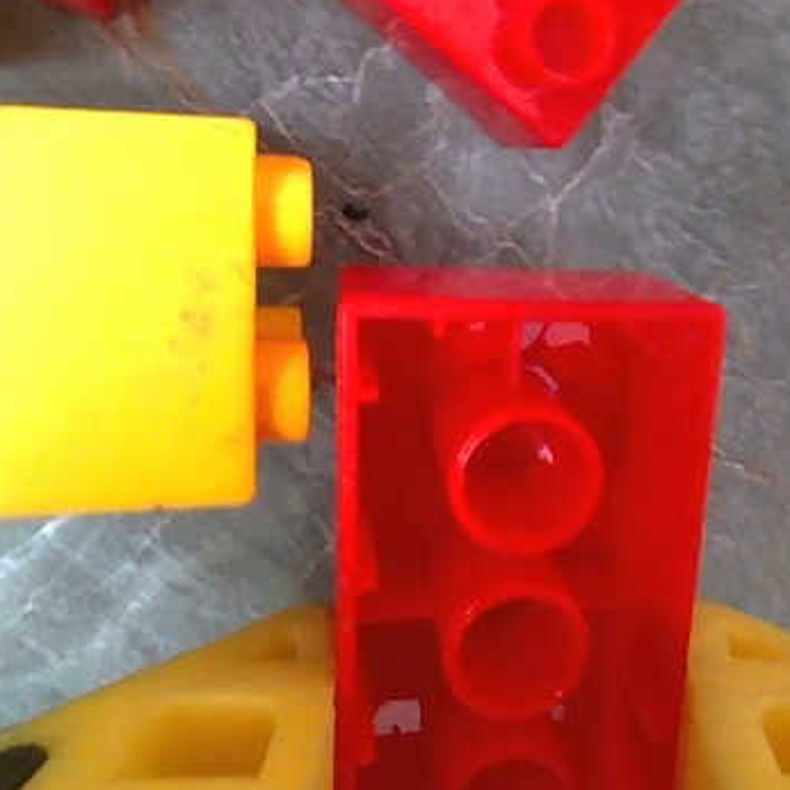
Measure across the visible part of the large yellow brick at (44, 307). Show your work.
Physical span ≈ 3.1 cm
Edge pixels: (44, 108), (44, 517)
Apparent span = 517 - 108 = 409 px
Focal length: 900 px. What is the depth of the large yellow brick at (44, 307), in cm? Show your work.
Depth = focal length * physical span / apparent span = 900 * 3.1 / 409 = 6.8 cm
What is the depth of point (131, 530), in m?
0.103
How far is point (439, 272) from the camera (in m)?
0.082
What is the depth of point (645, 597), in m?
0.078
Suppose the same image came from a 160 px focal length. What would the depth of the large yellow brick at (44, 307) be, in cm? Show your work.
Depth = focal length * physical span / apparent span = 160 * 3.1 / 409 = 1.2 cm
